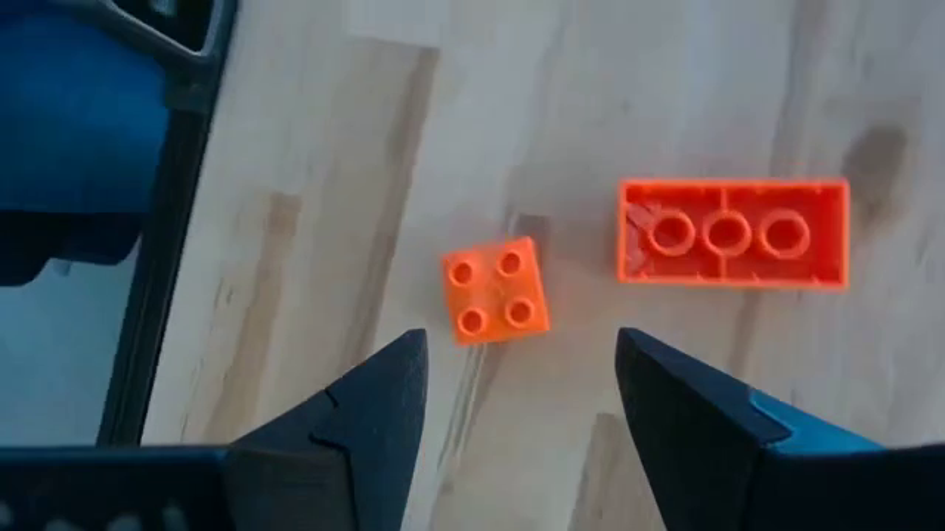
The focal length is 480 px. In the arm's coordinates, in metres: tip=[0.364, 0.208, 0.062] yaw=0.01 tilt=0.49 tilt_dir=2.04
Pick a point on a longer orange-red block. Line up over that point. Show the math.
Longer orange-red block: pixel (734, 233)
Spot straight below the gripper: (553, 330)
Offset right in the image ≈ 0.056 m
Offset up in the image ≈ 0.031 m
Image right, in the arm's axes = (cos(yaw), sin(yaw)) = (cos(0.01), sin(0.01)) = (1.000, 0.010)
Image up, in the arm's axes = (-sin(yaw), cos(yaw)) = (-0.010, 1.000)
Move = offset right × image right + offset up × image up = 0.056 × (1.000, 0.010) + 0.031 × (-0.010, 1.000) = (0.056, 0.032) m
Goal = tip + move = (0.364, 0.208) + (0.056, 0.032) = (0.420, 0.240) m
Length of the move = √(0.056² + 0.032²) = 0.064 m
Lined up before the move (within 0.02 m)? 0.064 ≥ 0.02, so no
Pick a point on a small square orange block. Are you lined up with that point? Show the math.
Small square orange block: pixel (496, 289)
Spot straight below the gripper: (553, 330)
Offset right in the image ≈ -0.017 m
Offset up in the image ≈ 0.015 m
Image right, in the arm's axes = (cos(yaw), sin(yaw)) = (cos(0.01), sin(0.01)) = (1.000, 0.010)
Image up, in the arm's axes = (-sin(yaw), cos(yaw)) = (-0.010, 1.000)
Move = offset right × image right + offset up × image up = -0.017 × (1.000, 0.010) + 0.015 × (-0.010, 1.000) = (-0.017, 0.015) m
Goal = tip + move = (0.364, 0.208) + (-0.017, 0.015) = (0.347, 0.223) m
Length of the move = √((-0.017)² + 0.015²) = 0.023 m
Lined up (within 0.02 m)? 0.023 ≥ 0.02, so no
